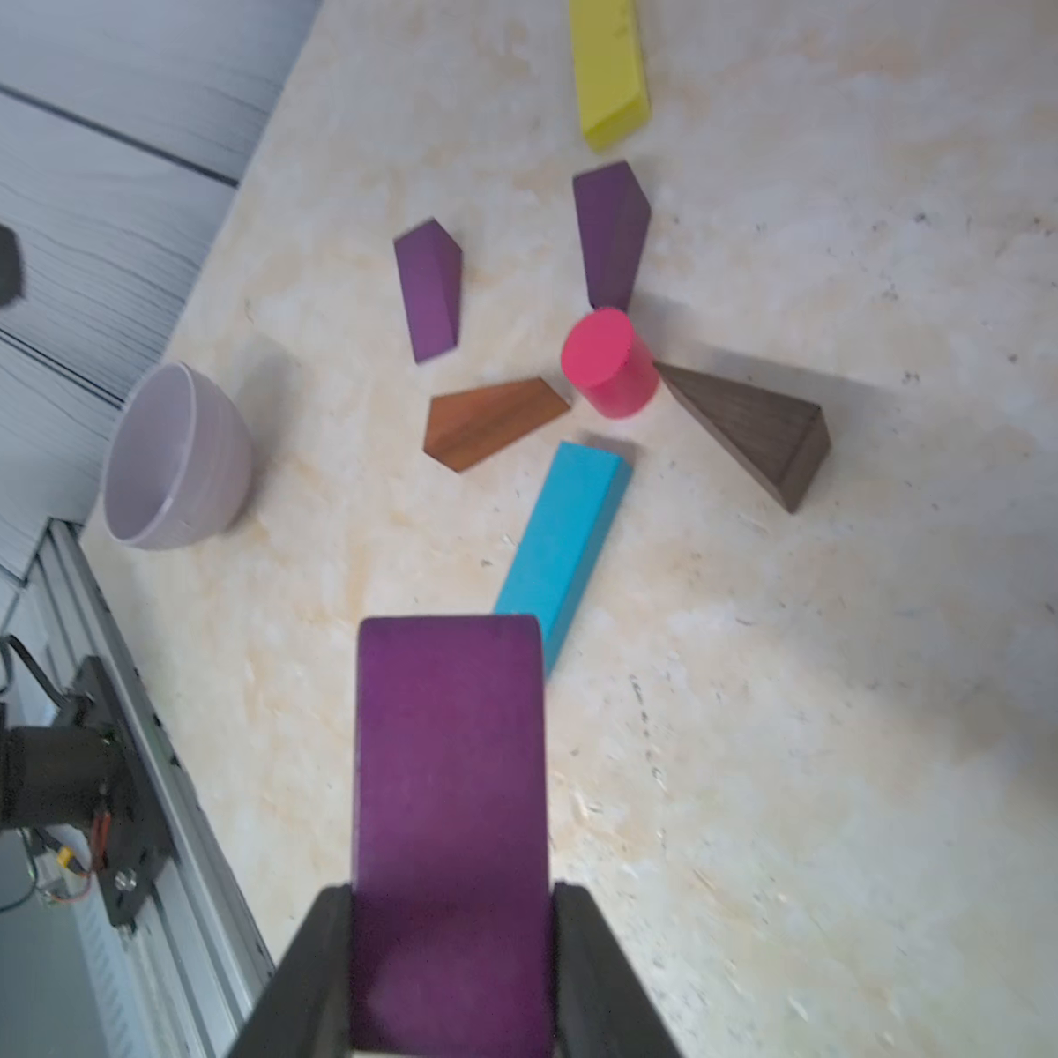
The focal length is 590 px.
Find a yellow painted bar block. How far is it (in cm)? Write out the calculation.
Pixel: (614, 104)
Edge pixels: (576, 76), (643, 70)
Span in the image = √((643 − 576)² + (76 − 70)²) = 67 px
True span ≈ 3.1 cm
Distance from the camera = focal length × true span ÷ span in the image = 590 × 3.1 ÷ 67 = 27.3 cm
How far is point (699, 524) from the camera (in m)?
0.22
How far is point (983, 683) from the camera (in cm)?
16.4
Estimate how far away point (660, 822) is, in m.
0.21
